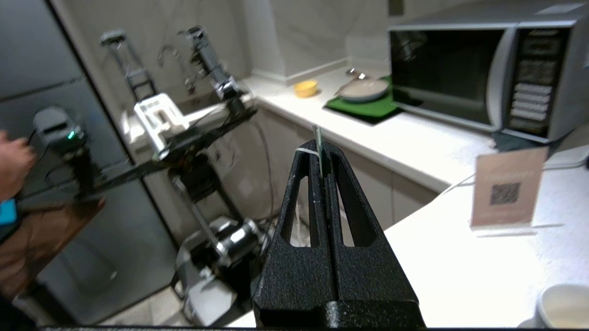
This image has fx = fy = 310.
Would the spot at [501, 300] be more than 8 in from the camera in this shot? Yes.
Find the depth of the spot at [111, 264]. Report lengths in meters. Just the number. 1.602
